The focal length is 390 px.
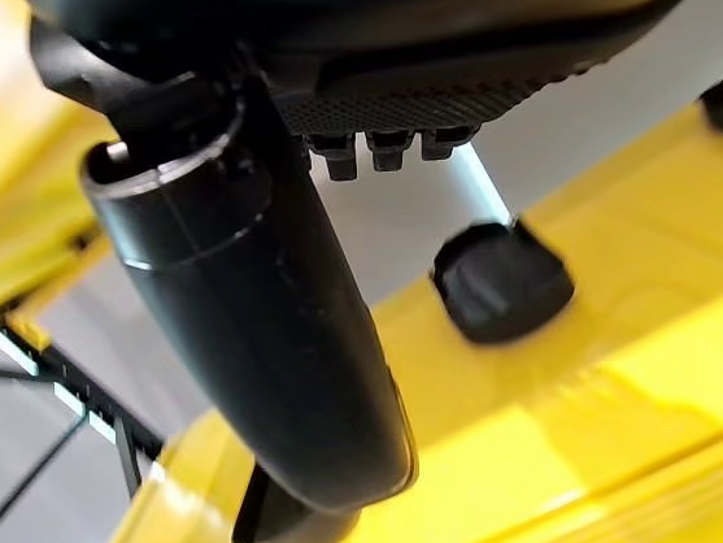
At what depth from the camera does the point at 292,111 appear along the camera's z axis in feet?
0.206

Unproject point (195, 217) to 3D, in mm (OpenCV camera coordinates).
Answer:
(-23, -7, 52)

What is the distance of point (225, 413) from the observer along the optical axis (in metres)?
0.071

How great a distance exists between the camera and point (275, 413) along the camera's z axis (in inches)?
2.72

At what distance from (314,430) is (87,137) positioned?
0.600ft

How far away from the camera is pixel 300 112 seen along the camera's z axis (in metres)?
0.063

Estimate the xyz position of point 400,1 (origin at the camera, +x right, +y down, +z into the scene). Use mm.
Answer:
(4, -29, 42)

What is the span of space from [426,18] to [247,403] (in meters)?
0.063

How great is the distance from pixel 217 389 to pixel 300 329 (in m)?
0.019

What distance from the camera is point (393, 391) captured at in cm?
8.5

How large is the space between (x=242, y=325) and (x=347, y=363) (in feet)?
0.067

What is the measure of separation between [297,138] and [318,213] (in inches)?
0.93

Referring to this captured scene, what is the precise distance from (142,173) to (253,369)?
3.4 cm

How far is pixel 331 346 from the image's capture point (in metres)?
0.067

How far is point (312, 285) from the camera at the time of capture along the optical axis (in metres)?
0.063

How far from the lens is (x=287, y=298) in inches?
2.39

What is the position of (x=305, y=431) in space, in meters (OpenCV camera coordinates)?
(-0.010, 0.030, 0.072)

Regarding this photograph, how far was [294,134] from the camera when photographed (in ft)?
0.243
